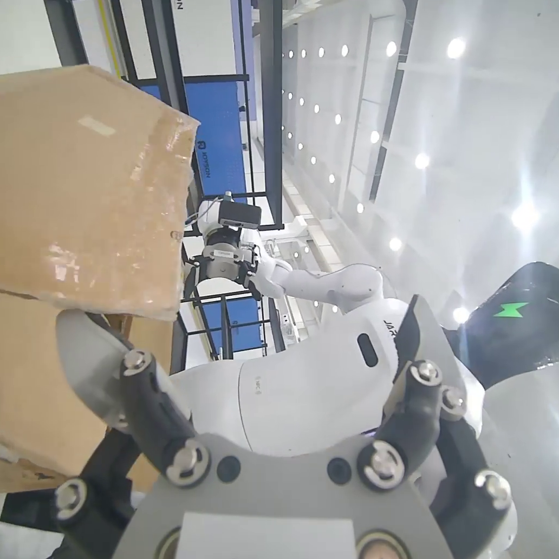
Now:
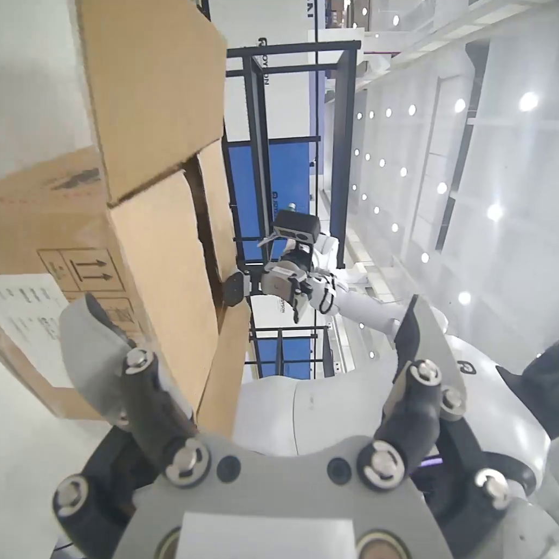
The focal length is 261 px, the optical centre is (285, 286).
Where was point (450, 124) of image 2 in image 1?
[382, 69]
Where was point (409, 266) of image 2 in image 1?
[346, 217]
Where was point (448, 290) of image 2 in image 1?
[380, 238]
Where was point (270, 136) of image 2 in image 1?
[186, 73]
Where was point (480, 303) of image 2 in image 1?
[408, 247]
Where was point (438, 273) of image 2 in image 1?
[372, 222]
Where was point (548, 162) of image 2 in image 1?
[471, 111]
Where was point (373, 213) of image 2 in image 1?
[310, 163]
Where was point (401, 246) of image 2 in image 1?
[338, 197]
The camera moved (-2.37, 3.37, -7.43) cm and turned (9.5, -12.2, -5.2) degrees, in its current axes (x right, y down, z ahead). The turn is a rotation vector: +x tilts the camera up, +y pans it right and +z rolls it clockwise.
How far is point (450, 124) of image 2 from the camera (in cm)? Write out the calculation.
Same point in image 1: (382, 69)
Lens distortion: too large to triangulate
Estimated depth ≈ 456.2 cm
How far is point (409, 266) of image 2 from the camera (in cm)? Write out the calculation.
Same point in image 1: (346, 217)
Lens distortion: small
With the camera's turn undone = (346, 217) rotated by (-9.5, 12.2, 5.2) degrees = (410, 267)
Parallax in x = 410 - 409 = 1 px, too small to triangulate
Estimated depth ≈ 588.0 cm
